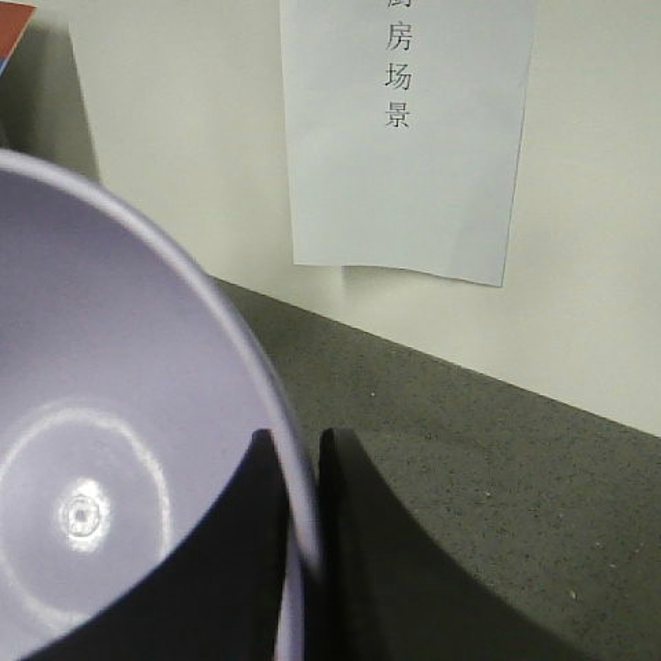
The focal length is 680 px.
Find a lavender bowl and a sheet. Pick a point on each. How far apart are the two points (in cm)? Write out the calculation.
Lavender bowl: at (35, 456), depth ≈ 16.1 cm
Sheet: at (405, 131), depth ≈ 58.6 cm
Gap across the image ≈ 23.6 cm
Depth gap = 58.6 − 16.1 = 42.5 cm
Straight-line distance = √(gap across the image² + depth gap²) = √(23.6² + 42.5²) = 48.6 cm
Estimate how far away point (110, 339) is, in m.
0.152
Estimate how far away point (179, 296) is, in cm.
13.6
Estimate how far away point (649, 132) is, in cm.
48.8
